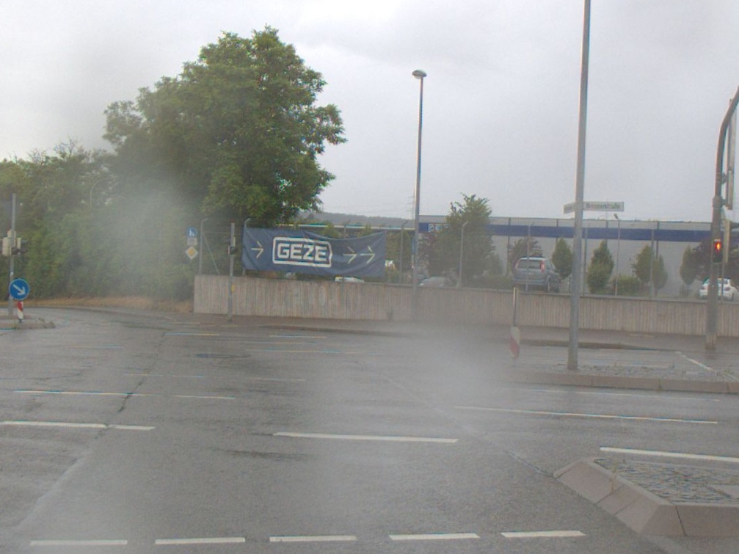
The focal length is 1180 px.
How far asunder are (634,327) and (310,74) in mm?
20439

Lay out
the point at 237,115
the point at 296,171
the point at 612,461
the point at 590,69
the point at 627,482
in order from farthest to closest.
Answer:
the point at 296,171
the point at 237,115
the point at 590,69
the point at 612,461
the point at 627,482

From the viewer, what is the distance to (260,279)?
4451 centimetres

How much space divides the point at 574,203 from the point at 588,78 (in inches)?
81.1

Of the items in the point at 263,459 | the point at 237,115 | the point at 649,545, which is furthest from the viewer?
the point at 237,115

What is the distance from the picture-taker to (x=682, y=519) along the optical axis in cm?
745

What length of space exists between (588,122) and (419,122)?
19575 mm

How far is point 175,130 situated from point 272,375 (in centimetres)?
3338

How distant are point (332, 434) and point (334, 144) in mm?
39530

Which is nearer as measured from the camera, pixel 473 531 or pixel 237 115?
pixel 473 531

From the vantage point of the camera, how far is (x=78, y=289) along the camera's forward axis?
7543cm

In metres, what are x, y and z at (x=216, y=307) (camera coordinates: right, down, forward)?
(-5.95, 1.14, 45.89)

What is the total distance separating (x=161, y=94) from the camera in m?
57.4

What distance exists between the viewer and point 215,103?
152 ft

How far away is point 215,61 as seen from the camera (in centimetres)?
4865

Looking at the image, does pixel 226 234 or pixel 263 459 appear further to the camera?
pixel 226 234

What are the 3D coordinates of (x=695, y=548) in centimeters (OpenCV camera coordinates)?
(188, 150, 696)

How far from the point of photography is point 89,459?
32.2 feet

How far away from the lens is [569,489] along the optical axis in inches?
339

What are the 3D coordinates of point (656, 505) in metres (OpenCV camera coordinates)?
(1.84, 1.40, 7.72)

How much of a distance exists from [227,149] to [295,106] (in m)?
4.64

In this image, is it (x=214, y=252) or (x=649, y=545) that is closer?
(x=649, y=545)

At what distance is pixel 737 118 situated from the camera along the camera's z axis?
107 feet
